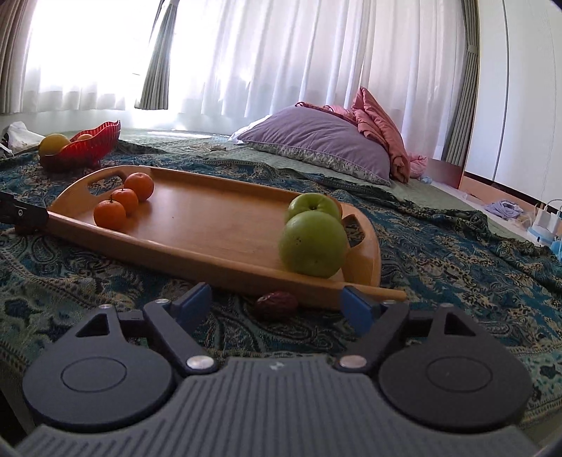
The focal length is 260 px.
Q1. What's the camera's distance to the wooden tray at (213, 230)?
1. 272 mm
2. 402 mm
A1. 1

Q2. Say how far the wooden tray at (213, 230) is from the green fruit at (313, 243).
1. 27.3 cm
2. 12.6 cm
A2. 2

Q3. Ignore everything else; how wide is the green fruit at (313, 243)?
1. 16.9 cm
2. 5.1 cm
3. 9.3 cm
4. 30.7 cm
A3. 2

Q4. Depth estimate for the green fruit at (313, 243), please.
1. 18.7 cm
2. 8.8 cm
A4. 1

